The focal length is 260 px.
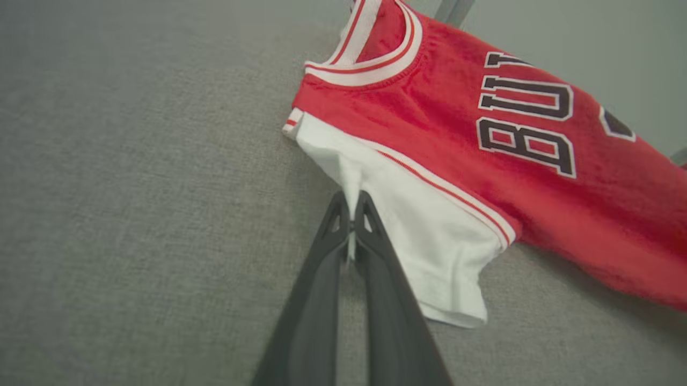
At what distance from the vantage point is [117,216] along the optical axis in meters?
0.118

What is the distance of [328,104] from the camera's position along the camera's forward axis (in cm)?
19.7

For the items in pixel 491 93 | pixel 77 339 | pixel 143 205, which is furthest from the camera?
pixel 491 93

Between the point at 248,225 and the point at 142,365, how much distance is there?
0.219ft

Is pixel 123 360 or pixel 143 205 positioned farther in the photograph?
pixel 143 205

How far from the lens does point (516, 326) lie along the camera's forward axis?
0.468 feet

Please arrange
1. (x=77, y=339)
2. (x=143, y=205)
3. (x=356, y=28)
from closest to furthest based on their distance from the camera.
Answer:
(x=77, y=339) < (x=143, y=205) < (x=356, y=28)

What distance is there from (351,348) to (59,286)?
12.3cm

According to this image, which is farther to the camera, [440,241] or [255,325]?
[440,241]

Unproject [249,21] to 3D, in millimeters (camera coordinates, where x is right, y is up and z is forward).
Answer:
(-94, 163, 259)

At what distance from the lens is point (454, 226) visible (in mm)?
143

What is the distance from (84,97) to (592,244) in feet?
1.078

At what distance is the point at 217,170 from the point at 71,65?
12.9 centimetres

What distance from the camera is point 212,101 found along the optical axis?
0.174m

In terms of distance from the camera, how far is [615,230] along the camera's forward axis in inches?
6.57

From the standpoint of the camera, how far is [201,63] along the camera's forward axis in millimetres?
195

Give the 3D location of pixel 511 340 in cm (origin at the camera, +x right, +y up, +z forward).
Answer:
(9.1, -8.5, 13.8)

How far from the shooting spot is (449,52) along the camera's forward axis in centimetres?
22.6

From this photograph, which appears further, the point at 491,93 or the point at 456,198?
the point at 491,93

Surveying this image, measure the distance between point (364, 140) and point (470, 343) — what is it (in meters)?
0.131

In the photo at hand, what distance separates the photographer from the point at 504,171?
18.9 centimetres

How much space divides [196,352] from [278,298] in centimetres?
3.6

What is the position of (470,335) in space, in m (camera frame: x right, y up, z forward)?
(0.066, -0.079, 0.134)
